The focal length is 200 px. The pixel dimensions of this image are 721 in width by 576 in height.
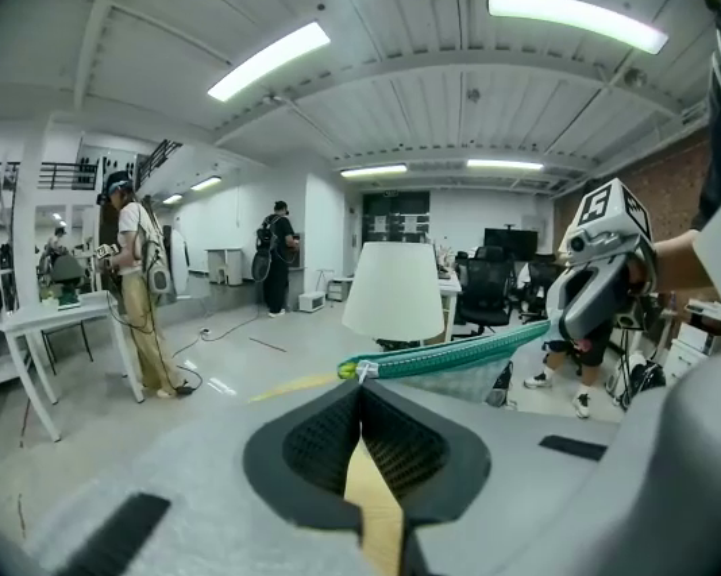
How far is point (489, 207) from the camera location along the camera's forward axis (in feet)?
13.554

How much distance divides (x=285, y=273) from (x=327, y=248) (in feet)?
4.165

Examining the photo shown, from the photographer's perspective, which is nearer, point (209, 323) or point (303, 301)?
point (209, 323)

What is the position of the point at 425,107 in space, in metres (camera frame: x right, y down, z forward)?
(0.840, -2.283, 1.976)

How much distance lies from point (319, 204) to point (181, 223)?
194.41 inches

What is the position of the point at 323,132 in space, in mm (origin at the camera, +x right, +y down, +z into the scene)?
(-579, -2433, 2675)

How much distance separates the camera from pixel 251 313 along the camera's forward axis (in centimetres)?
305.2

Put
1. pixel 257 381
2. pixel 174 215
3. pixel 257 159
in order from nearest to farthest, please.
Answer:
pixel 257 381, pixel 257 159, pixel 174 215

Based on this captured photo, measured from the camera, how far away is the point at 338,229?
4.293 m

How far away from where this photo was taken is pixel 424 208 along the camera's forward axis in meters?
4.445

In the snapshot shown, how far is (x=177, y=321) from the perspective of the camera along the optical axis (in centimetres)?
239.8

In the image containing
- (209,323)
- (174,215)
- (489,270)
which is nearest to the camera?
(489,270)

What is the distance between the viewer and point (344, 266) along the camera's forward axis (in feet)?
16.031

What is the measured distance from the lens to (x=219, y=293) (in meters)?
3.094

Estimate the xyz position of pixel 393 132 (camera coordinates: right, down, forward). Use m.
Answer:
(0.524, -2.421, 2.674)

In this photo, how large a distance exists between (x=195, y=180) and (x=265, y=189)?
7.991 ft

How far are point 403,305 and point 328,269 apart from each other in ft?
12.634

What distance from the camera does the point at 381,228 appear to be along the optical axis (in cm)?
485.4

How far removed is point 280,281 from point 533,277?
13.093 feet

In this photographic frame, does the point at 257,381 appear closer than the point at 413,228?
Yes

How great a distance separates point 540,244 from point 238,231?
6.970 metres

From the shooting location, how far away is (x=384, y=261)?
1.186ft

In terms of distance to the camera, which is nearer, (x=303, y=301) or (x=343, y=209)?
(x=303, y=301)
